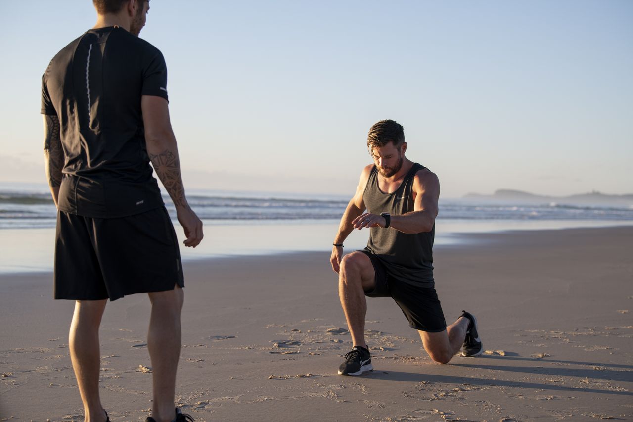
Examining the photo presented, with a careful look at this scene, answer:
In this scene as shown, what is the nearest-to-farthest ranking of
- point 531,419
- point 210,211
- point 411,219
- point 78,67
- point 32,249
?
point 78,67
point 531,419
point 411,219
point 32,249
point 210,211

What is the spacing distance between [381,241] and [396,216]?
538 millimetres

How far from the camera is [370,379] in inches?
146

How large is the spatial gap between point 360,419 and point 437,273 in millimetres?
5604

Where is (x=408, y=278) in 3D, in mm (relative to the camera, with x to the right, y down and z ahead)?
(602, 441, 4039)

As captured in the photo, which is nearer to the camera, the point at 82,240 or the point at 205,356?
the point at 82,240

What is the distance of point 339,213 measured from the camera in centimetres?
2498

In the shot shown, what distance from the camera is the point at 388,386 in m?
3.57

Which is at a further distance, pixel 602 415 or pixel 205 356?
pixel 205 356

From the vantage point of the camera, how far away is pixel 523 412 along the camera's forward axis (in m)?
3.12

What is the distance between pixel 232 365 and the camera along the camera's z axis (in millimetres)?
3887

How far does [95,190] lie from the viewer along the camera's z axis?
2494 mm

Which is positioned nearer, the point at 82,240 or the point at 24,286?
the point at 82,240

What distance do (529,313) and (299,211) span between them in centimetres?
2042

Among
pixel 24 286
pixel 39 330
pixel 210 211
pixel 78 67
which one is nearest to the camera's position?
pixel 78 67

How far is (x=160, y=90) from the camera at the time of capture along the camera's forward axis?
8.27 feet

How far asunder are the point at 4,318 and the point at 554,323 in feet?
14.9

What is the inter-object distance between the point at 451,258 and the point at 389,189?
20.5 ft

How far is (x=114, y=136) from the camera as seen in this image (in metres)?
2.52

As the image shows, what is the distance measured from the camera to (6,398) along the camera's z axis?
316cm

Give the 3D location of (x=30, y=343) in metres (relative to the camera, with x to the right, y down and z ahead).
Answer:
(-1.97, 0.91, 4.23)

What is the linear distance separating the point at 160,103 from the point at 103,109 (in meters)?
0.23

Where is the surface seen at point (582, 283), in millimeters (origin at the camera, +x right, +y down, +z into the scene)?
(3224, 876, 7465)
